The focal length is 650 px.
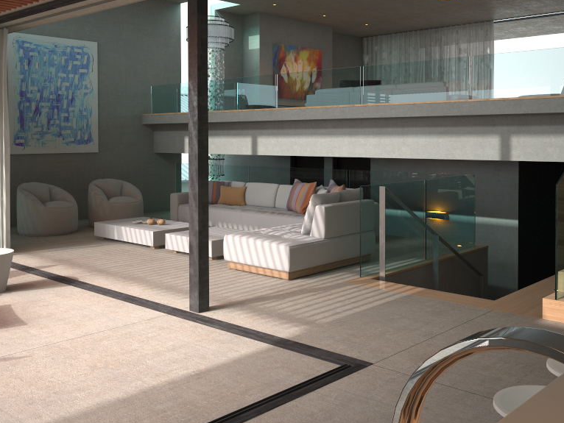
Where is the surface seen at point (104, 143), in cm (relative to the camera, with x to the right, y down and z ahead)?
(-335, -127, 1210)

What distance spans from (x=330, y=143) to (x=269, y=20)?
5597 mm

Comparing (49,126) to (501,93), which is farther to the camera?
(49,126)

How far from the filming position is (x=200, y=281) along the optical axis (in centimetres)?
562

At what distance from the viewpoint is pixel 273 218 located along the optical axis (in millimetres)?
9288

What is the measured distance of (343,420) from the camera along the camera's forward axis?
3.57 metres

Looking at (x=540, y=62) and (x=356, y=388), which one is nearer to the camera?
(x=356, y=388)

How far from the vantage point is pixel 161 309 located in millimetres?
5772

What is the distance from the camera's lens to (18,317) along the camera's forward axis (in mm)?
5550

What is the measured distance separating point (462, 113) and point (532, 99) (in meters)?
0.89

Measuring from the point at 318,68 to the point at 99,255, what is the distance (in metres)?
9.14

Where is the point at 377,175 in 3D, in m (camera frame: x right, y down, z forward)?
(1.47, -0.56, 10.10)

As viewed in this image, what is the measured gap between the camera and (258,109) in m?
10.5

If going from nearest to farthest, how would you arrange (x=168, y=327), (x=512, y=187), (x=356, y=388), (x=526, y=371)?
1. (x=356, y=388)
2. (x=526, y=371)
3. (x=168, y=327)
4. (x=512, y=187)

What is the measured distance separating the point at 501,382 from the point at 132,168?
970 centimetres

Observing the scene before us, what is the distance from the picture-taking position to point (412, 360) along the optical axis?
4.51 m

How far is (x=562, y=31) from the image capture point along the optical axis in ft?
56.3

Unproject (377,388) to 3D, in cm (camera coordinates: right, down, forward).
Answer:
(57, 105, 401)

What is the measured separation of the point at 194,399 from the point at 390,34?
15106mm

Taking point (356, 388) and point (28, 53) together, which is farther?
point (28, 53)

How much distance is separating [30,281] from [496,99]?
18.9 feet

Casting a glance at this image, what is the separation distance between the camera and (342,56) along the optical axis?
57.1 ft

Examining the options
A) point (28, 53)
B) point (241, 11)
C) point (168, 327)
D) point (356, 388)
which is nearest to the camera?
point (356, 388)
